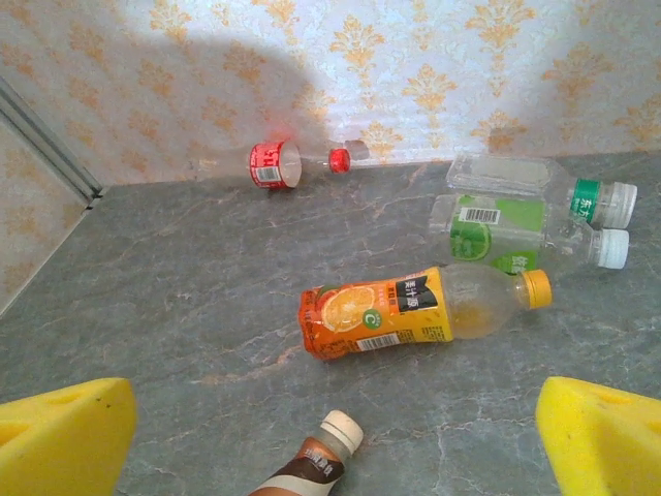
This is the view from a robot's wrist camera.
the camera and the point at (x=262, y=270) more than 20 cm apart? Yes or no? yes
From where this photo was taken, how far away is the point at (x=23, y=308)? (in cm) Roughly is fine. 56
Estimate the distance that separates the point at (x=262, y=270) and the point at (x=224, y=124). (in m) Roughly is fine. 0.23
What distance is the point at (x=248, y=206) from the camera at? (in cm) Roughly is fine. 56
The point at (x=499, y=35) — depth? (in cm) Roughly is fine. 39
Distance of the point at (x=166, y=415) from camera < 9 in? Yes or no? no
